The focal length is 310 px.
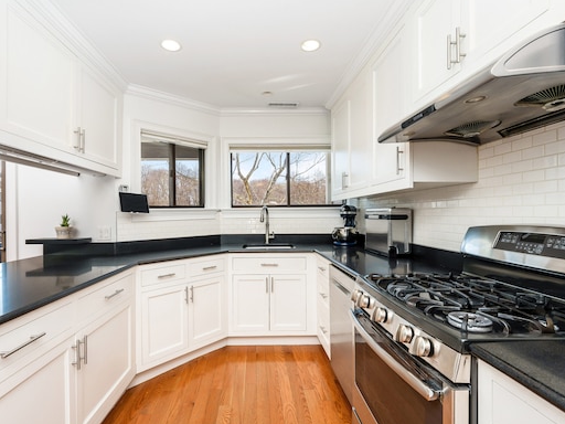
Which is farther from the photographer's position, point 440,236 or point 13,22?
point 440,236

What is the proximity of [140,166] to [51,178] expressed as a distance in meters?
0.73

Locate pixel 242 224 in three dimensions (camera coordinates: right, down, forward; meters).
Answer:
(-0.46, 0.14, 3.46)

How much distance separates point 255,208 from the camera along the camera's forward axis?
3474 mm

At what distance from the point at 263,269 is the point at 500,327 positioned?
212cm

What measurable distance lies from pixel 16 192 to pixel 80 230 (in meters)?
0.60

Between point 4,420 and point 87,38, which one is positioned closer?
point 4,420

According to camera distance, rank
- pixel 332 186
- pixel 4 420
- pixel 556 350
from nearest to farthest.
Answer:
pixel 556 350 → pixel 4 420 → pixel 332 186

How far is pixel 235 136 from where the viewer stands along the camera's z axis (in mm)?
3453

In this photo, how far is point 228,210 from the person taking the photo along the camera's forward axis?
3.43 meters

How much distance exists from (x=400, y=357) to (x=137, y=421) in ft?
5.42

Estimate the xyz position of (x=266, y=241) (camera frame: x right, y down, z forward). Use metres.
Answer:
(-0.18, 0.31, 3.37)

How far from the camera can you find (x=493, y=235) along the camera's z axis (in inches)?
60.7

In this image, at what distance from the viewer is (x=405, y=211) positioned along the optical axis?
7.78 feet

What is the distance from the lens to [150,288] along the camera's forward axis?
7.45ft

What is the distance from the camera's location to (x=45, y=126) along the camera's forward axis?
5.46 feet

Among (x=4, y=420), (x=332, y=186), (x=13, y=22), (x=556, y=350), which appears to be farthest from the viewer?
(x=332, y=186)

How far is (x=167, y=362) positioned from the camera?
2429mm

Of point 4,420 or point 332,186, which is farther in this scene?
point 332,186

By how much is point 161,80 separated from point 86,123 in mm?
821

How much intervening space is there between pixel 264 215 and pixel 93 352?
82.7 inches

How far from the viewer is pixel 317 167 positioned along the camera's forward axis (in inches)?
142

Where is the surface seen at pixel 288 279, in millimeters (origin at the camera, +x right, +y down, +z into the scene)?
(47, 624, 2883)
